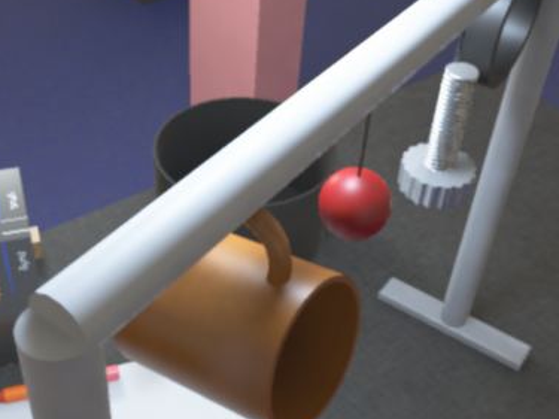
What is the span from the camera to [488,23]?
0.55 m

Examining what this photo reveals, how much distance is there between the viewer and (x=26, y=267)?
72.1cm

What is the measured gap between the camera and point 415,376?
2.692 feet

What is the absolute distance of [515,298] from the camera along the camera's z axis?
2.993ft

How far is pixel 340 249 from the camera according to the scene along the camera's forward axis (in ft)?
3.13

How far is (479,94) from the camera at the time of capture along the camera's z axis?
1.23 metres

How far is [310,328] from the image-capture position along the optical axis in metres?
0.40

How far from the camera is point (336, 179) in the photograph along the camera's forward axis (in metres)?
0.44

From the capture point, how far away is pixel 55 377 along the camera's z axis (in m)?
0.26

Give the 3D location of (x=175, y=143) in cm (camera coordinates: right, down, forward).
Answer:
(-12.1, -7.6, 95.5)

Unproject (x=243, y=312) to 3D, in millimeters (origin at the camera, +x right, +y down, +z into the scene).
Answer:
(-15, 42, 336)
